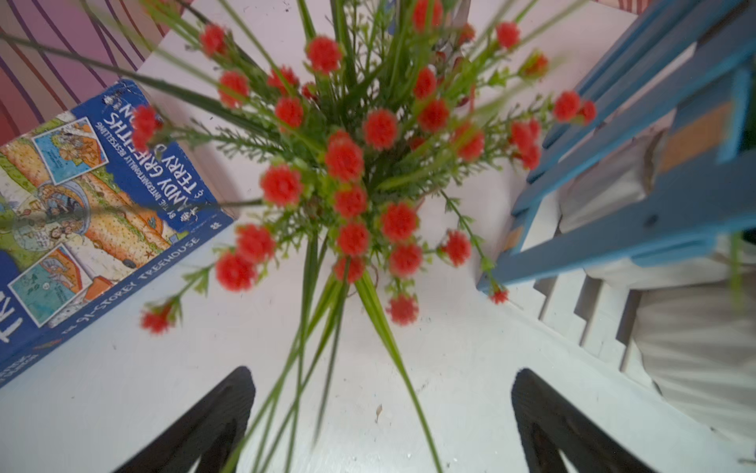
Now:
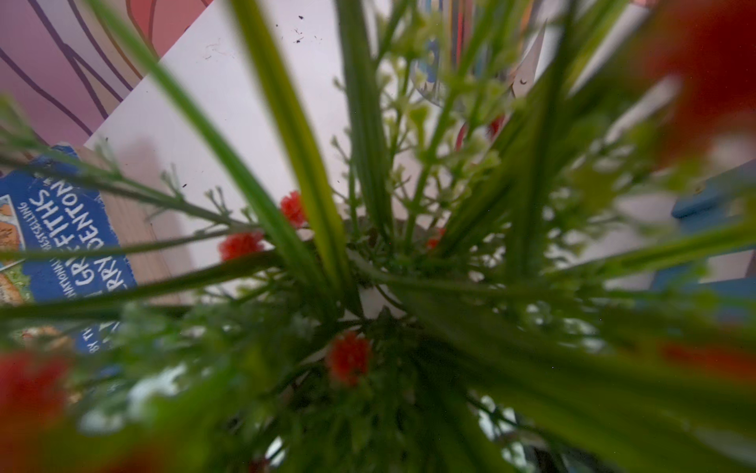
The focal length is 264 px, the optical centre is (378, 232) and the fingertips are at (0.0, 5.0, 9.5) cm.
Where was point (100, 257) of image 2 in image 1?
[166, 157]
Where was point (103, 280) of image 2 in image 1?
[170, 172]
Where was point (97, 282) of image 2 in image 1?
[166, 173]
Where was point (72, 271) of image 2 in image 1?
[145, 168]
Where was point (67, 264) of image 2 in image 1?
[141, 163]
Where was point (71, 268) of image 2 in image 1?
[144, 166]
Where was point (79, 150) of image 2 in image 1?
[138, 85]
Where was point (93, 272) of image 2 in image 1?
[162, 167]
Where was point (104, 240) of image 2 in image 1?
[167, 145]
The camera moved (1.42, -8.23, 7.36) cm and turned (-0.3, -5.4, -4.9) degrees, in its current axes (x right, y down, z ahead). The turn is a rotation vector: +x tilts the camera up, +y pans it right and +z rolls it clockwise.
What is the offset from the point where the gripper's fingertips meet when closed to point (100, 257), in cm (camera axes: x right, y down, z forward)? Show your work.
Match in image 1: (166, 157)
Lens distortion: small
With the camera's turn undone = (166, 157) rotated by (0.3, 5.4, 4.9) degrees = (210, 145)
Disparity in y = 145 − 257 = -112 px
Pixels from centre = 145 − 232 = -87 px
Depth = (focal length × move down − pixels from centre × move ahead) / disparity = (264 × (-8.23) − (-87) × 7.36) / (-112) = (-2172.72 − (-640.32)) / (-112) = -1532.4 / (-112) = 13.7 cm
Right of the camera = (x − centre x) × depth / focal length = (100 − 378) × 13.7 / 264 = -14.4 cm
Down from the camera = (y − centre y) × depth / focal length = (257 − 232) × 13.7 / 264 = 1.3 cm
Offset = (right, down, depth) − fingertips = (-14.4, 1.3, 13.7) − (0.0, 5.0, 9.5) = (-14.4, -3.7, 4.2) cm
Is that point where the fingertips would close? no
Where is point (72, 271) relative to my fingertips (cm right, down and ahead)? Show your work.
Match in image 1: (145, 168)
Lens distortion: small
With the camera's turn undone = (145, 168) rotated by (0.3, 5.4, 4.9) degrees = (191, 154)
Disparity in x = 191 − 72 = 119 px
Pixels from centre = 191 − 378 = -187 px
Depth = (focal length × move right − pixels from centre × move ahead) / disparity = (264 × 1.42 − (-187) × 7.36) / 119 = (374.88 − (-1376.32)) / 119 = 1751.2 / 119 = 14.7 cm
Right of the camera = (x − centre x) × depth / focal length = (72 − 378) × 14.7 / 264 = -17.0 cm
Down from the camera = (y − centre y) × depth / focal length = (271 − 232) × 14.7 / 264 = 2.2 cm
Offset = (right, down, depth) − fingertips = (-17.0, 2.2, 14.7) − (0.0, 5.0, 9.5) = (-17.0, -2.8, 5.2) cm
Is that point where the fingertips would close? no
